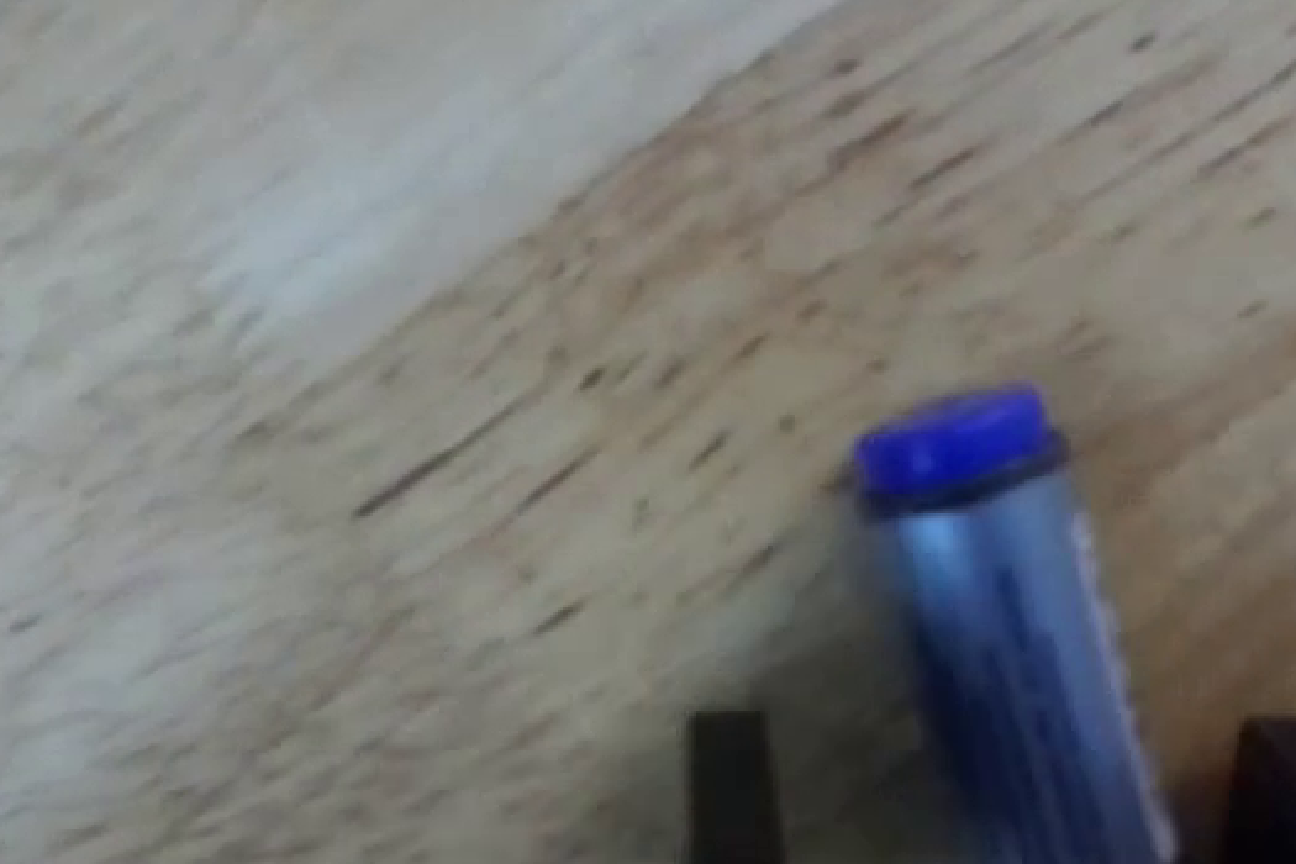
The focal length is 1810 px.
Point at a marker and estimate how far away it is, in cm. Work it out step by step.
Position in the image: (966, 460)
Edges: (970, 844), (1155, 792)
Apparent span = √((1155 − 970)² + (844 − 792)²) = 192 px
Physical span ≈ 1.7 cm
Distance from the camera = focal length × physical span ÷ apparent span = 1810 × 1.7 ÷ 192 = 16.0 cm
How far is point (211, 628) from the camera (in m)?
0.175
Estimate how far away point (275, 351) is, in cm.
16.9
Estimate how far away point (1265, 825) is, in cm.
15.8
